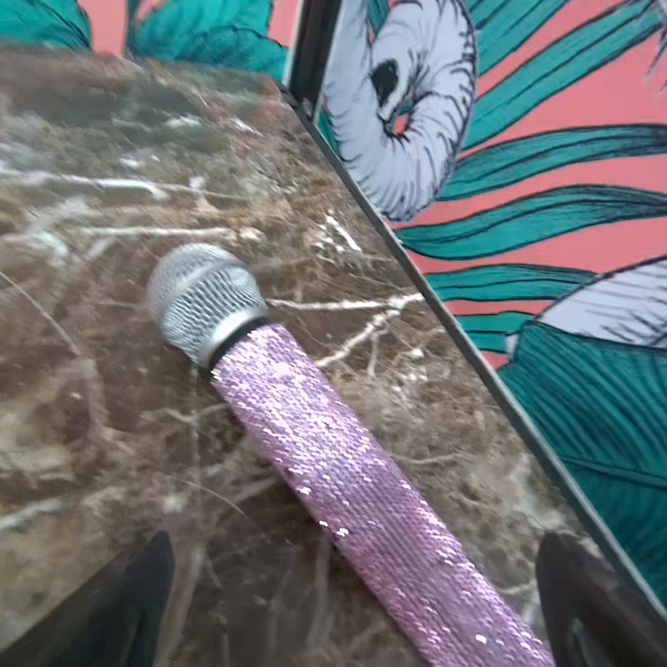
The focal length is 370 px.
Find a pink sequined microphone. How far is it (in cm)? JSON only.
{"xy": [341, 463], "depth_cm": 14.2}
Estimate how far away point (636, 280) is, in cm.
23.4
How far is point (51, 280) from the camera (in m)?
0.182
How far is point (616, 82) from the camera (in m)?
0.221
